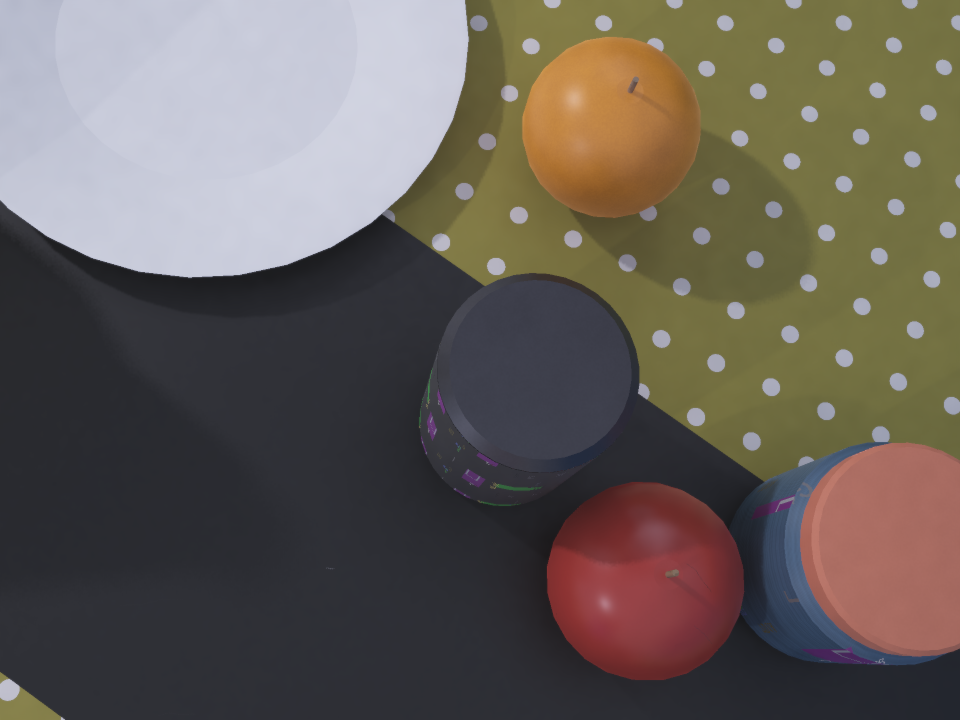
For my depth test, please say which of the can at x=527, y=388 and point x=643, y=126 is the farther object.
Point x=643, y=126.
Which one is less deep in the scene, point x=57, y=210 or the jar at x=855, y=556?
The jar at x=855, y=556.
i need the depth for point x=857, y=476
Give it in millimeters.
431 mm.
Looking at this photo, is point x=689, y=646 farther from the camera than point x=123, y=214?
No.
